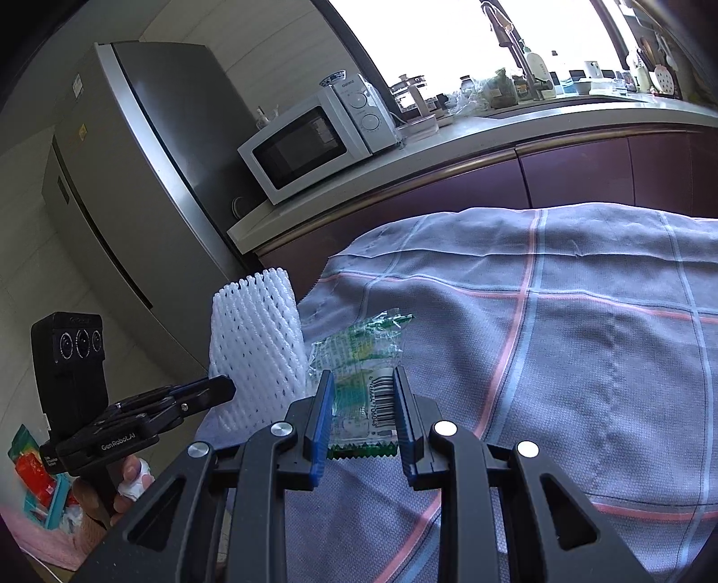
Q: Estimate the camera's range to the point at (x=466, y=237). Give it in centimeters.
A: 30.5 cm
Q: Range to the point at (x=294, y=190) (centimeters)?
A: 80.9 cm
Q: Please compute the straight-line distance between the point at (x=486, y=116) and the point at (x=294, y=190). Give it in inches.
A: 28.8 in
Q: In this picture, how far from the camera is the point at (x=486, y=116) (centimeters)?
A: 72.5 cm
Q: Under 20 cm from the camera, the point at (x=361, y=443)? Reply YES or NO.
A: YES
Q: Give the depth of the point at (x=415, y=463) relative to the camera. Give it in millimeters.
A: 70 mm
